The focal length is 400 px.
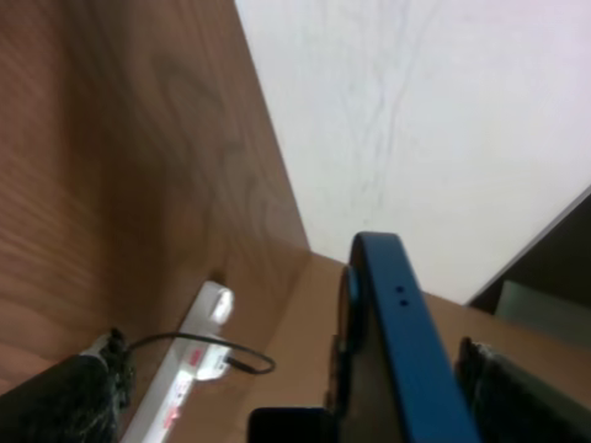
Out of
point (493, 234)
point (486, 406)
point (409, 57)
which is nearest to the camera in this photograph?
point (486, 406)

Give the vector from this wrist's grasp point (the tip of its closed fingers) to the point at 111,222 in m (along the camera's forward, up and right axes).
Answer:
(0.216, 0.033, -0.143)

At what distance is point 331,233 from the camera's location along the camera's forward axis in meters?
0.797

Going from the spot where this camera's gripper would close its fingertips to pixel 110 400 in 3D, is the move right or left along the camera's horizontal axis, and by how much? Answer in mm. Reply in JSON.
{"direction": "left", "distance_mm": 43}

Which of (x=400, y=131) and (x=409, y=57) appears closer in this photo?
(x=409, y=57)

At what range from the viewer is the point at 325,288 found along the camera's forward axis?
918 millimetres

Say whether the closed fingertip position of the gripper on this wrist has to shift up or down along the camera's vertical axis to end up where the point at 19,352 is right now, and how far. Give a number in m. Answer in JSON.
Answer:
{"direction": "down", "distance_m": 0.055}

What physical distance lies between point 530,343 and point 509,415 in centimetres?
85.6

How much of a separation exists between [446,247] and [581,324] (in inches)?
15.82

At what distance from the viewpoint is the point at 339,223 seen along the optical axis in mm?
742

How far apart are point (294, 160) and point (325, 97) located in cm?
16.9

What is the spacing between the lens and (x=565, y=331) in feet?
2.605

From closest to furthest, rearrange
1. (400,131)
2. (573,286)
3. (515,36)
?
1. (515,36)
2. (400,131)
3. (573,286)

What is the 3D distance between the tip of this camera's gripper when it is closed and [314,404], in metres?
0.791

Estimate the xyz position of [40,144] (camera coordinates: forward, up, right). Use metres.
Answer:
(0.233, 0.045, -0.150)

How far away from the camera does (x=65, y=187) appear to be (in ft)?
0.853

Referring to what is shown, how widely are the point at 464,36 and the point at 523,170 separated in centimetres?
17.1

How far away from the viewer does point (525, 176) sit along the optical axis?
1.347 ft

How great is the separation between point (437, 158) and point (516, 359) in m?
0.555

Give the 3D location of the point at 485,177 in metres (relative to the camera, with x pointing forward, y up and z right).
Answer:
(0.440, 0.048, 0.210)

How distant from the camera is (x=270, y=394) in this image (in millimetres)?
830

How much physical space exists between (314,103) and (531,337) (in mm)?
679

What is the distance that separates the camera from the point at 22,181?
9.09 inches

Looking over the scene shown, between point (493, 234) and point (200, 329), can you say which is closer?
point (200, 329)

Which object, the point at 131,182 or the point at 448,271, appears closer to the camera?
the point at 131,182

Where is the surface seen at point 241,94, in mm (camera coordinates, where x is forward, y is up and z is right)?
(426, 136, -57)

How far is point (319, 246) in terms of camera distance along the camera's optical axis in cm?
90.9
